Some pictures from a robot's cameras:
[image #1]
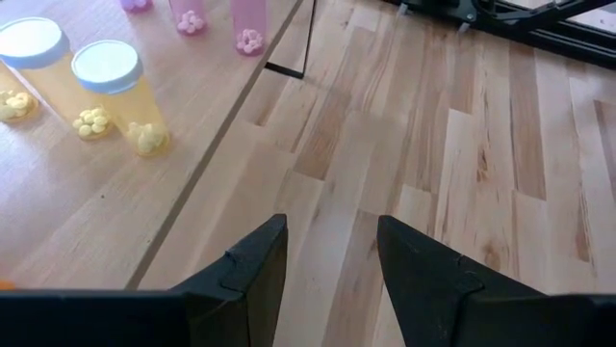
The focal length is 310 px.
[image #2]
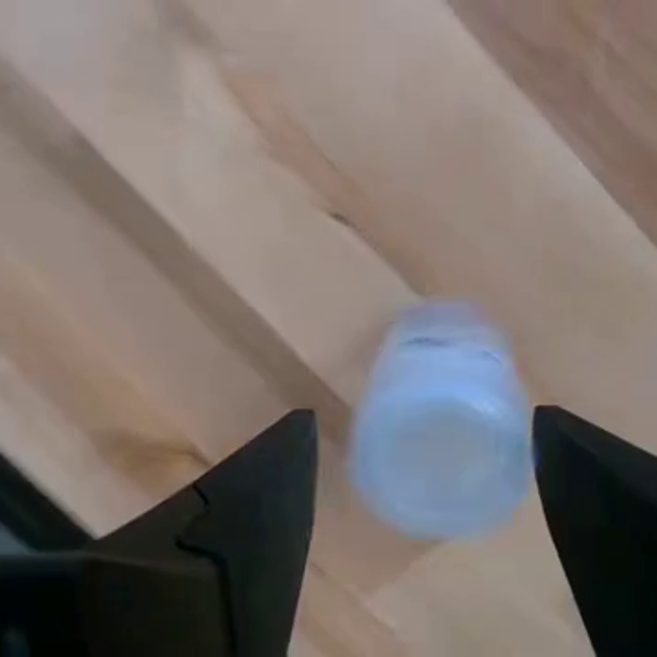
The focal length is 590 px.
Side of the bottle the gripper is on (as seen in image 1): right
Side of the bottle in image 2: right.
